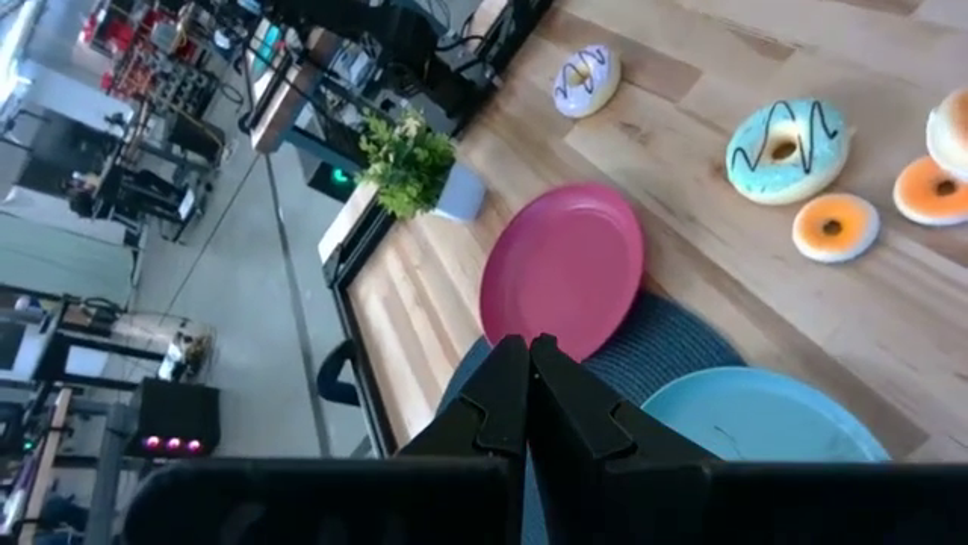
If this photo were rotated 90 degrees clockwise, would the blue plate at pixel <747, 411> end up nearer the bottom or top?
bottom
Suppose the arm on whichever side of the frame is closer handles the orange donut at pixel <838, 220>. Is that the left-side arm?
no
